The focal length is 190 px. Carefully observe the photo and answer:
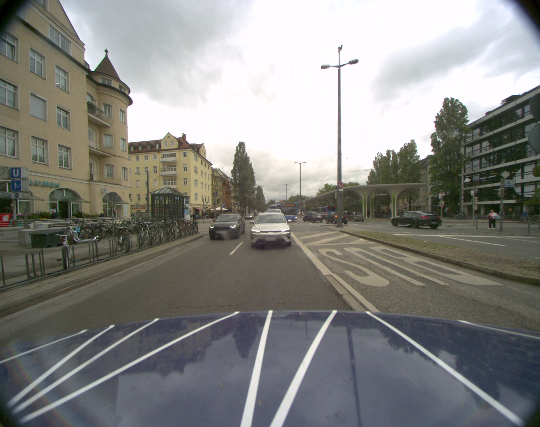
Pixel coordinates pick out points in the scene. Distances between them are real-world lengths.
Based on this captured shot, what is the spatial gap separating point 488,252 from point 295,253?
7.21 m

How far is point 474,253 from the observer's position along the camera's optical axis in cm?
701

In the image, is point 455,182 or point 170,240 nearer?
point 170,240

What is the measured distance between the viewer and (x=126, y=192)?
25558mm

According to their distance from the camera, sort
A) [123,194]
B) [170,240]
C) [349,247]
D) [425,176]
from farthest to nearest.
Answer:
[425,176] → [123,194] → [170,240] → [349,247]

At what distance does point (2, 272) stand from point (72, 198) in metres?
18.6

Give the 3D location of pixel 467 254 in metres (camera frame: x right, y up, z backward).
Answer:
(6.52, -1.27, -6.29)

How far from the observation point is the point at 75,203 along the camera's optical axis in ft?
64.6

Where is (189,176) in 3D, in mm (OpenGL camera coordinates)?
(-20404, 9836, -47410)

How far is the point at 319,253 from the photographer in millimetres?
7346

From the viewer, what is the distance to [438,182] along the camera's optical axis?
45.9 m

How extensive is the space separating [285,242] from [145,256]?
5491 mm

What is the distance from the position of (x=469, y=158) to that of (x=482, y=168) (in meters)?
3.22

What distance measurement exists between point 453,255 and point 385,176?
3373 inches

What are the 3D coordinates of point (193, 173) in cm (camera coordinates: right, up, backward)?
(-1982, 1075, -4829)

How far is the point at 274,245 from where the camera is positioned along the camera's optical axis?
921cm

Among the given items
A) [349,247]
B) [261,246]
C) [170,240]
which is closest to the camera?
[261,246]

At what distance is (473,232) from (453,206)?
41.6 m

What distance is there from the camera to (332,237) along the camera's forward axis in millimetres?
11310

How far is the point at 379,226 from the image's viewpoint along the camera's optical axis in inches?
769

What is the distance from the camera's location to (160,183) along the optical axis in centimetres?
4896

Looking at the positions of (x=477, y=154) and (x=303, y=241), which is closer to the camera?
(x=303, y=241)

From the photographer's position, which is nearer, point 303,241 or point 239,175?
point 303,241
